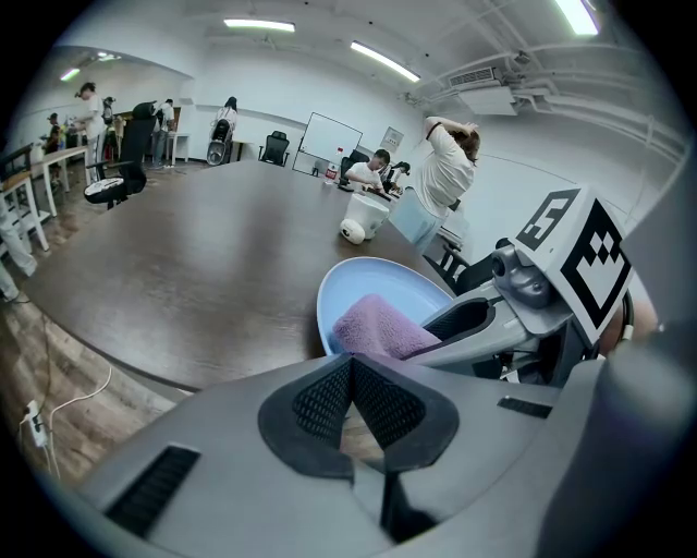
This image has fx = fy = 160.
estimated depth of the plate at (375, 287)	0.24 meters.
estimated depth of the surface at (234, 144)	2.72 meters.
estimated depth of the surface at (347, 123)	3.13 meters.
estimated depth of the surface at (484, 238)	1.93 meters.
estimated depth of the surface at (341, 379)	0.09 meters.
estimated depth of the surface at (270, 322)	0.15 meters.
